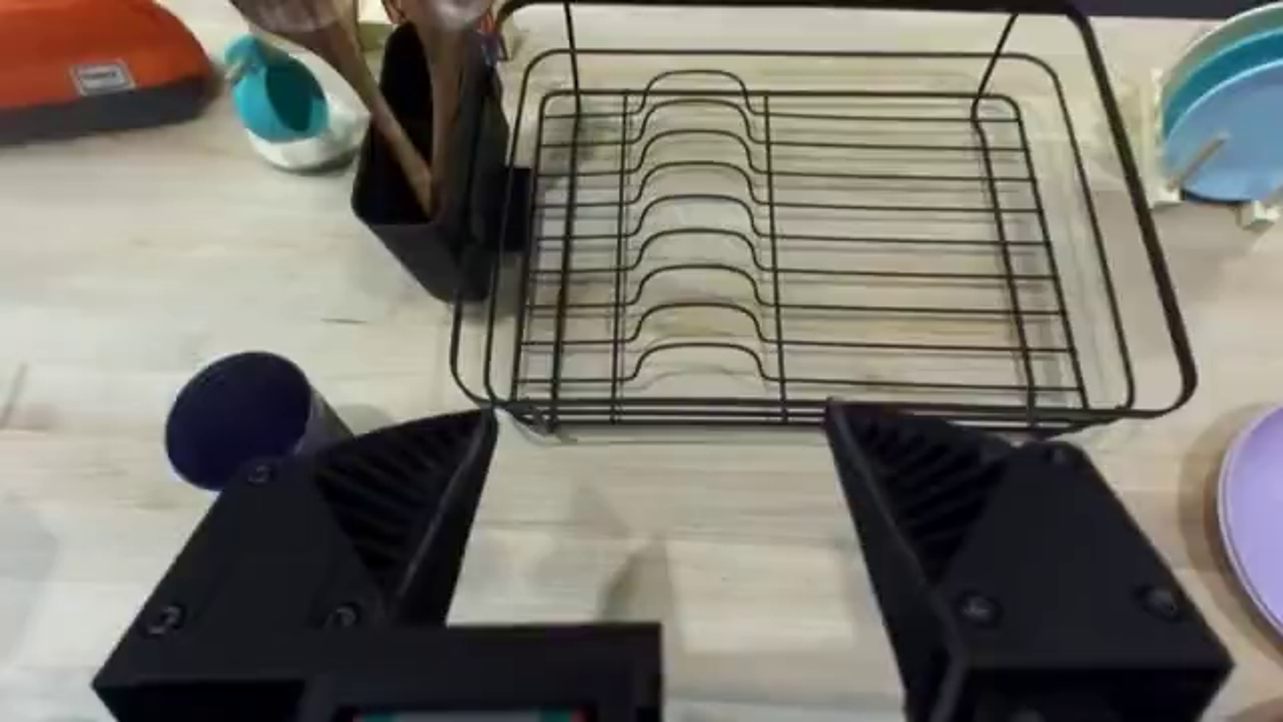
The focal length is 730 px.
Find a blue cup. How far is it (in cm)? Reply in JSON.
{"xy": [277, 93], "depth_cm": 50.1}
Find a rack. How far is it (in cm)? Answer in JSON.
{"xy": [822, 223], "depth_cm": 54.2}
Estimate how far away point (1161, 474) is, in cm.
46.3
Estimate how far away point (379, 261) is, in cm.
53.5
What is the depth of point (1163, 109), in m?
0.512
